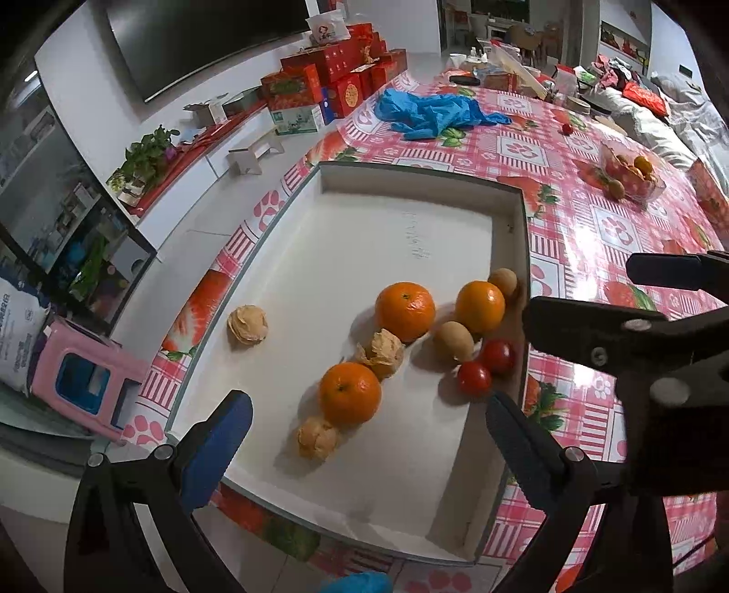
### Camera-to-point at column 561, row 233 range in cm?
In camera coordinates, the point at column 561, row 233 has a depth of 22.6cm.

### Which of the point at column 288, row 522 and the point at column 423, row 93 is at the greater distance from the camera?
For the point at column 288, row 522 versus the point at column 423, row 93, the deeper object is the point at column 423, row 93.

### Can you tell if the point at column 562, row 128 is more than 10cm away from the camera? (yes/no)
Yes.

